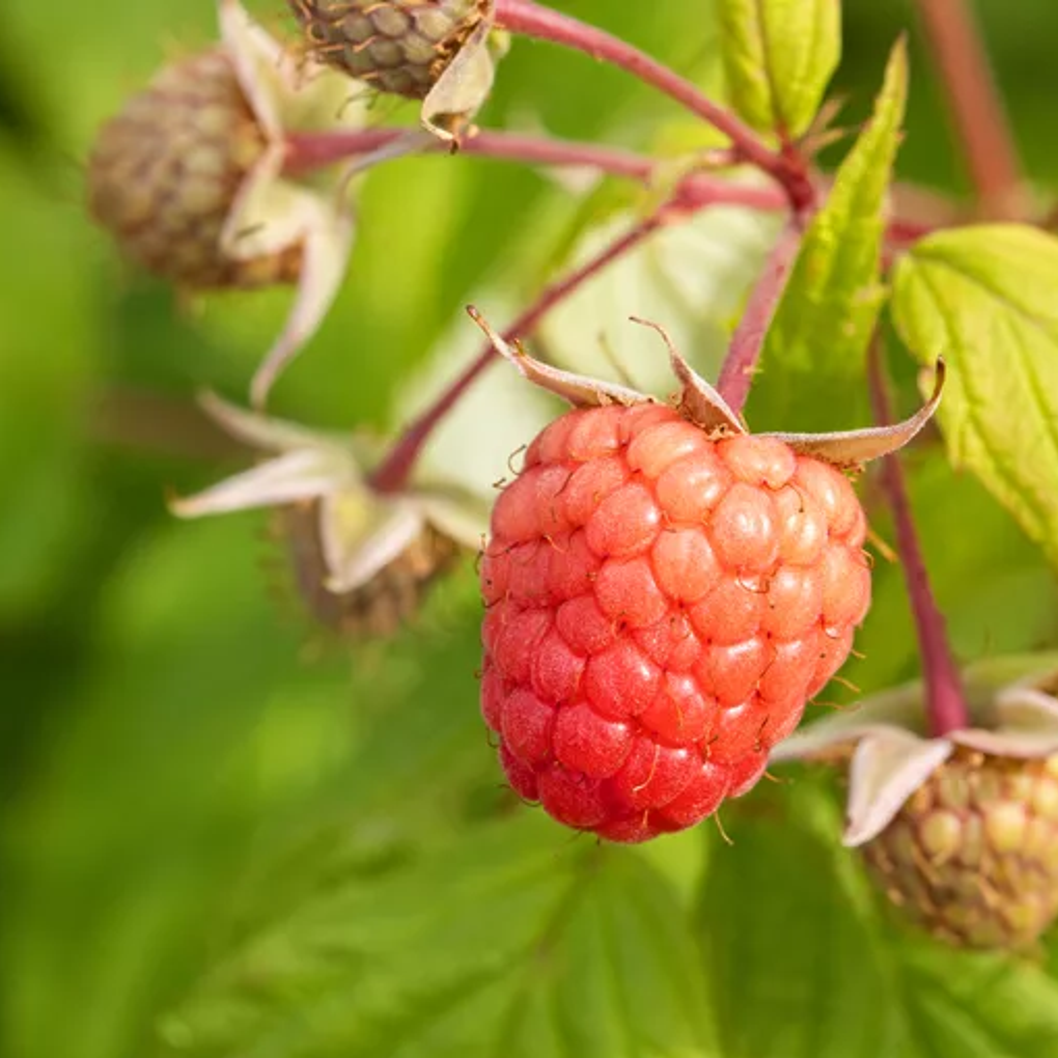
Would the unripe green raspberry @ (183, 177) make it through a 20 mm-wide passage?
yes
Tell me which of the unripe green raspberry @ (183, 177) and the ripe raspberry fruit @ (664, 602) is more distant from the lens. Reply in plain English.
Comparing the unripe green raspberry @ (183, 177) with the ripe raspberry fruit @ (664, 602), the object at greater depth is the unripe green raspberry.
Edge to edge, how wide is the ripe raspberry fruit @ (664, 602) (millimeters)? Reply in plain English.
Width-wise, the ripe raspberry fruit @ (664, 602) comes in at 18 mm.
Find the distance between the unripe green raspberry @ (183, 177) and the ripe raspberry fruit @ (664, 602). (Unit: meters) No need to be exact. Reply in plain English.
The vector from the unripe green raspberry @ (183, 177) to the ripe raspberry fruit @ (664, 602) has a length of 0.04 m.
